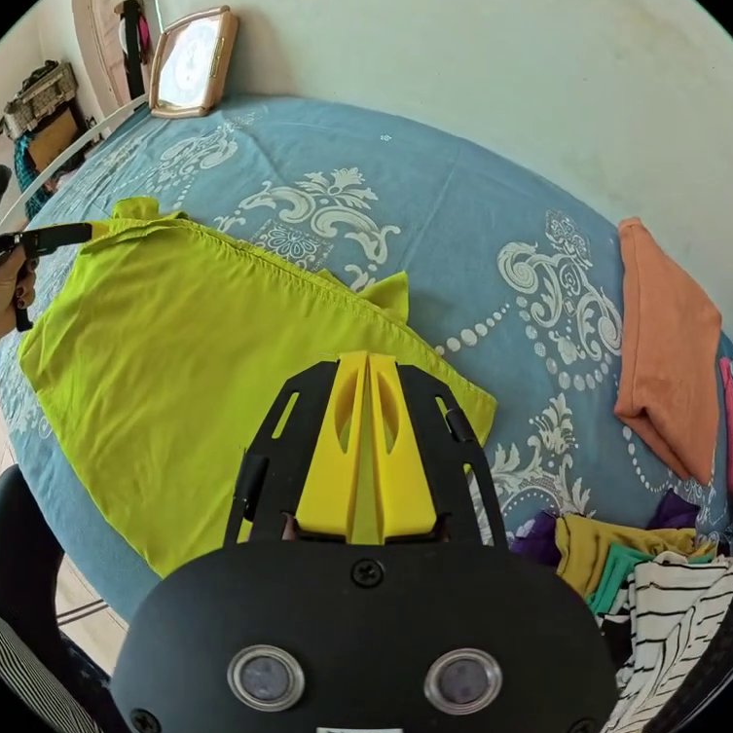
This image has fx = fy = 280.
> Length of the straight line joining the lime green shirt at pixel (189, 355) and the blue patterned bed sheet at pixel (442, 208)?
Around 0.553 metres.
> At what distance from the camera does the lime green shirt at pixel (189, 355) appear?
Roughly 0.373 metres.
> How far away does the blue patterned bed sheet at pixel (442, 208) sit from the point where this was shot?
Maybe 0.514 metres.
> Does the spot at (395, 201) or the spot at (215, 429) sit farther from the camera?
The spot at (395, 201) sits farther back.
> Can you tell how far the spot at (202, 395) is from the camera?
Roughly 0.354 metres from the viewpoint.
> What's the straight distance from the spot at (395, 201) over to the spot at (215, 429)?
My estimate is 0.534 metres.
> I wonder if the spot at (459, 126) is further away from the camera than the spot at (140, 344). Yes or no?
Yes
